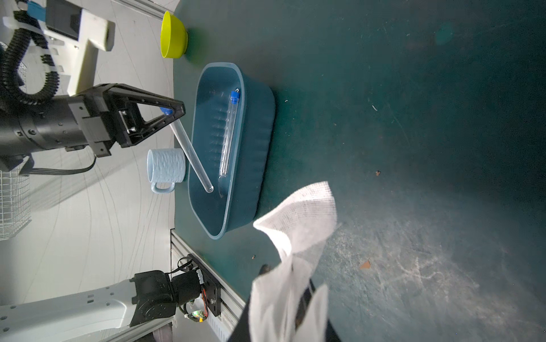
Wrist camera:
Camera-to-spot at pixel (250, 290) range, in inches? 13.1 inches
Work out how far the spot at pixel (401, 195) is from the camera's viewpoint. I need it in inches. 6.6 inches
If you measured straight from the spot at pixel (401, 195) to the spot at pixel (483, 330) with a ruler, what would you get, in inches? 3.8 inches
